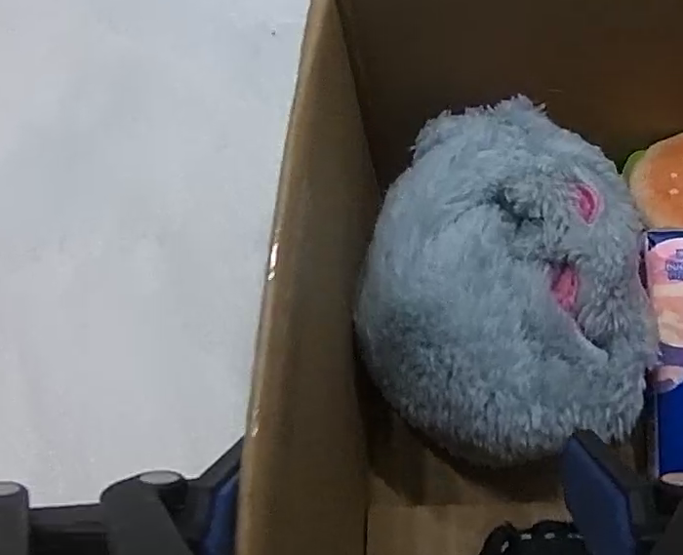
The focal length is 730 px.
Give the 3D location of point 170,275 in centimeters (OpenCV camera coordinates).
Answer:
(-6.7, -0.1, 27.9)

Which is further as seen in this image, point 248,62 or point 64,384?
point 248,62

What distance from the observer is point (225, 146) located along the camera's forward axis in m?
0.31

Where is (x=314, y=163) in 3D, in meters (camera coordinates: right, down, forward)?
(-0.006, -0.026, 0.164)

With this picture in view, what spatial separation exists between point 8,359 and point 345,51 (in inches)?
7.30

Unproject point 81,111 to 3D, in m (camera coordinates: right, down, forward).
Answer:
(-0.136, -0.085, 0.355)

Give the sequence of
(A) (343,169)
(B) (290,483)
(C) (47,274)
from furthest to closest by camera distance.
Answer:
1. (C) (47,274)
2. (A) (343,169)
3. (B) (290,483)

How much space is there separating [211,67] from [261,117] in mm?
53

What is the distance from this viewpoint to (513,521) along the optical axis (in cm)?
18.9

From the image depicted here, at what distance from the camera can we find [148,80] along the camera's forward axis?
35.5 centimetres

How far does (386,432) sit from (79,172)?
0.20 meters

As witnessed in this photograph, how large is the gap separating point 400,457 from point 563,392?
0.224ft

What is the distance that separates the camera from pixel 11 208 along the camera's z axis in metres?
0.33

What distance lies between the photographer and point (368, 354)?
18.2 cm

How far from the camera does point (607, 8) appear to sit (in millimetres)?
185

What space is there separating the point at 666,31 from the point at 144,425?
0.696ft

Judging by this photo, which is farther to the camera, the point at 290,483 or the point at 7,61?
the point at 7,61

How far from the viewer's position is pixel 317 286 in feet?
0.52

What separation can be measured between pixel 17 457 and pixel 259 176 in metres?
0.15

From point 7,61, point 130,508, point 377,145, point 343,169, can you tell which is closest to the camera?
point 130,508

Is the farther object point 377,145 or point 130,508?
point 377,145

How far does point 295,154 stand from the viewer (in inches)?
6.10

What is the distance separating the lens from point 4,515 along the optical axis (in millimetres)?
87
